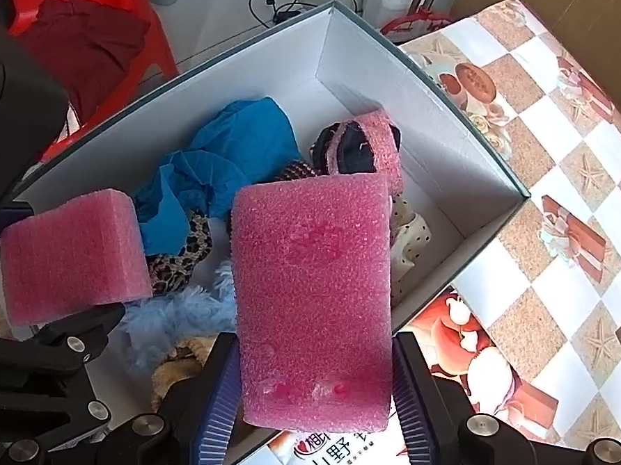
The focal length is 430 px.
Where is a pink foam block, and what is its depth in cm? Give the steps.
Pixel: (310, 242)
Edges: (309, 179), (313, 431)
Apparent size = √((313 - 309)² + (431 - 179)²) = 252 px
Physical size ≈ 6.9 cm
Distance from the camera = focal length · physical size / apparent size = 430 · 6.9 / 252 = 11.8 cm
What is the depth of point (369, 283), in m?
0.108
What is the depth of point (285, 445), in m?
0.224
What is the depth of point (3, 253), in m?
0.157
